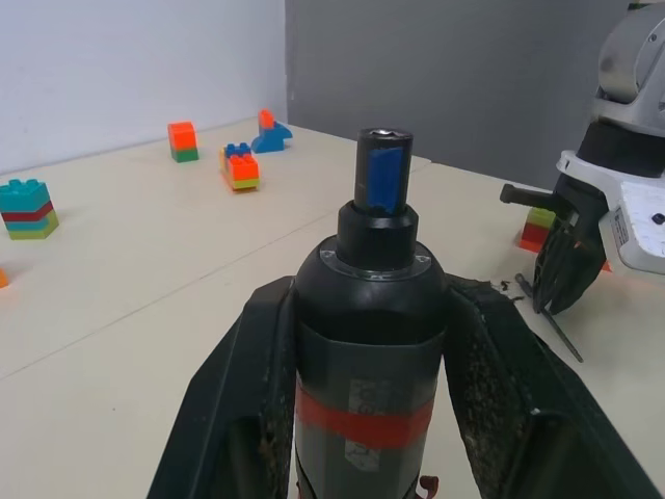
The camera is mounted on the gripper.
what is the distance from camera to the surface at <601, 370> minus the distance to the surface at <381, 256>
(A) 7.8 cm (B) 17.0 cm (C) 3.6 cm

(B) 17.0 cm

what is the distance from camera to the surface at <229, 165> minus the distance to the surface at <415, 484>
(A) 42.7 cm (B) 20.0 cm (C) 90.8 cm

(A) 42.7 cm

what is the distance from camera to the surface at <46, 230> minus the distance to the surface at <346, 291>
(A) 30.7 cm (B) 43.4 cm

(A) 30.7 cm

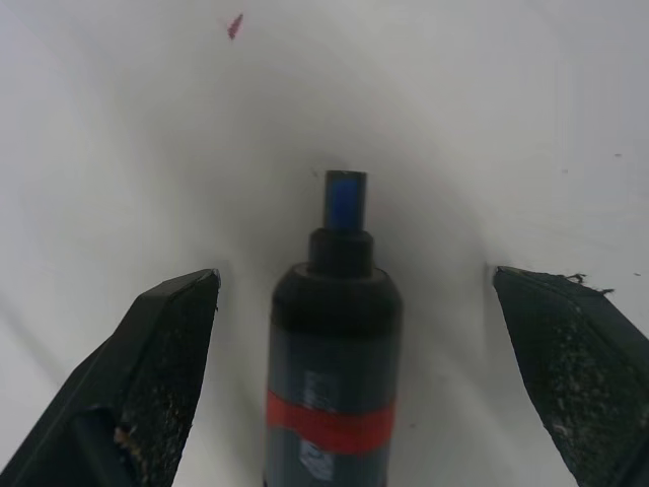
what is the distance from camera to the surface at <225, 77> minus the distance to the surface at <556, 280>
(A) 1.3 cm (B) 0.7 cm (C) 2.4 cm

(C) 2.4 cm

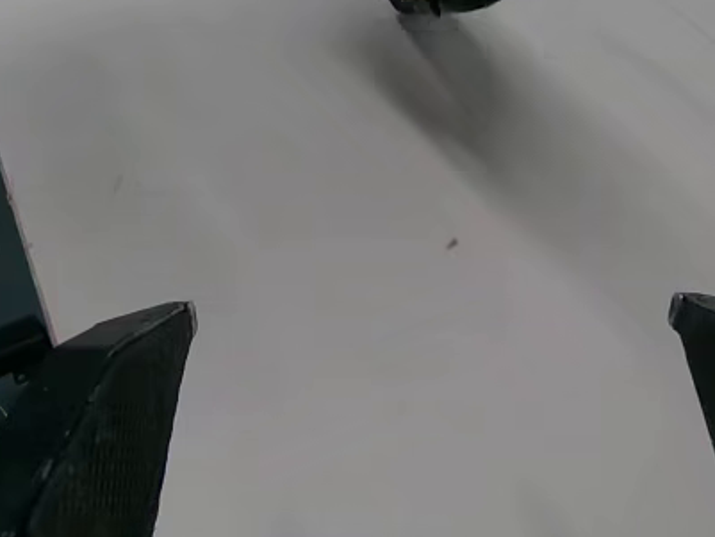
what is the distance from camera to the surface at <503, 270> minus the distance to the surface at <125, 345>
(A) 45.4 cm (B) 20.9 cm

(B) 20.9 cm

